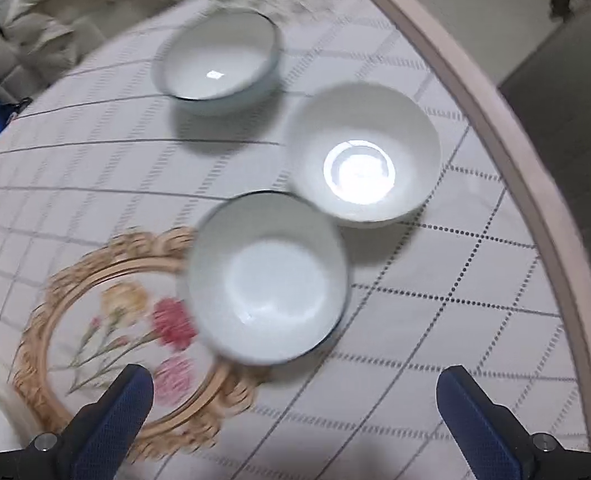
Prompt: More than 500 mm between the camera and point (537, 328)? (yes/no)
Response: no

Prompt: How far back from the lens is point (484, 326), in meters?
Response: Around 0.219 m.

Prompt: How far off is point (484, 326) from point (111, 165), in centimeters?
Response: I get 34.7 cm.

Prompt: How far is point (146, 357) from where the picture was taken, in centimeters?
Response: Around 24.3 cm.

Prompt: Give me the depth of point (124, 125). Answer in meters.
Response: About 0.294 m.

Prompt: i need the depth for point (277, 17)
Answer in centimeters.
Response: Looks like 30.0 cm.

